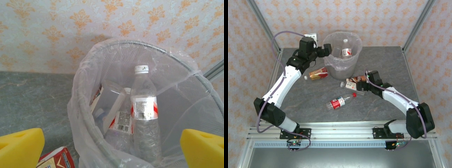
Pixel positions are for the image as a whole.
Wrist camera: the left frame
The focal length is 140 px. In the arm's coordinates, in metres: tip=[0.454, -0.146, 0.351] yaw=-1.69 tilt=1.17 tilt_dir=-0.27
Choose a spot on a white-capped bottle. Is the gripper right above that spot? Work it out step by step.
White-capped bottle: at (144, 115)
Spot straight below the gripper: (84, 162)
Offset right in the picture ≈ 0.124 m
Offset up in the picture ≈ 0.103 m
Picture right, in the arm's axes = (cos(yaw), sin(yaw)) = (cos(-1.69), sin(-1.69)) = (-0.119, -0.993)
Picture up, in the arm's axes = (-sin(yaw), cos(yaw)) = (0.993, -0.119)
Move = offset right × picture right + offset up × picture up = 0.124 × (-0.119, -0.993) + 0.103 × (0.993, -0.119) = (0.088, -0.135) m
Goal = tip + move = (0.454, -0.146) + (0.088, -0.135) = (0.542, -0.281) m
Distance to move = √(0.088² + (-0.135)²) = 0.161 m
Lined up (within 0.02 m)? 0.161 ≥ 0.02, so no
